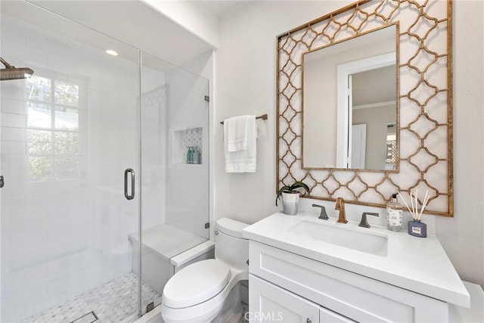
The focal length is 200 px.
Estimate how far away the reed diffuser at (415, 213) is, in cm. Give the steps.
Opposite edges: (414, 189), (414, 236)
Actual span ≈ 23.4 cm
Span in pixels = 236 − 189 = 47 px
Distance from the camera = focal length × actual span ÷ span in pixels = 200 × 23.4 ÷ 47 = 99.6 cm
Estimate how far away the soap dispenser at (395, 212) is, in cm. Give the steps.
Opposite edges: (394, 193), (394, 231)
Actual span ≈ 19.8 cm
Span in pixels = 231 − 193 = 38 px
Distance from the camera = focal length × actual span ÷ span in pixels = 200 × 19.8 ÷ 38 = 104.2 cm
